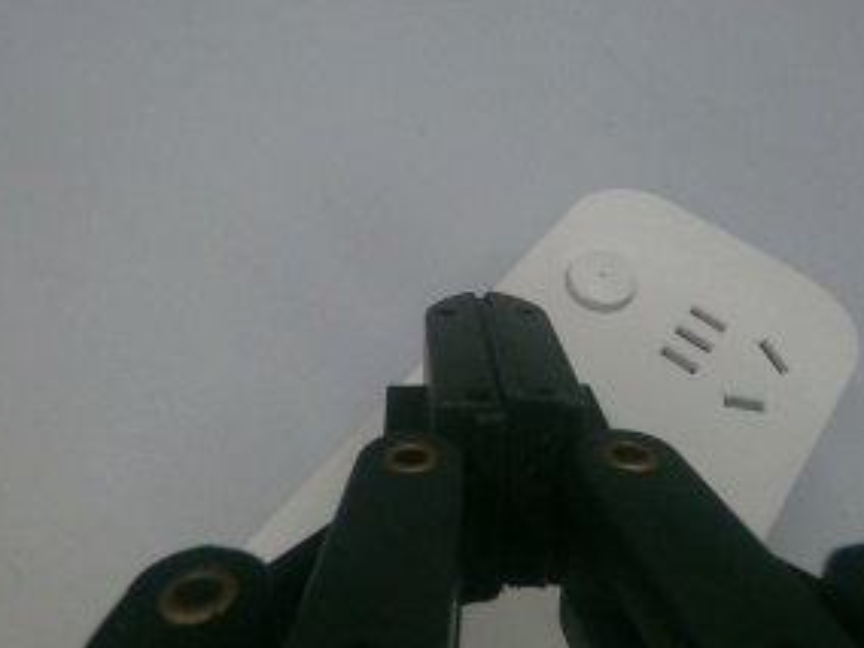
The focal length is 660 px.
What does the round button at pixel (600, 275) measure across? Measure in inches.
0.5 in
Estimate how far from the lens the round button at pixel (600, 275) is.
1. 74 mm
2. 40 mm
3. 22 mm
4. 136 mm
4. 136 mm
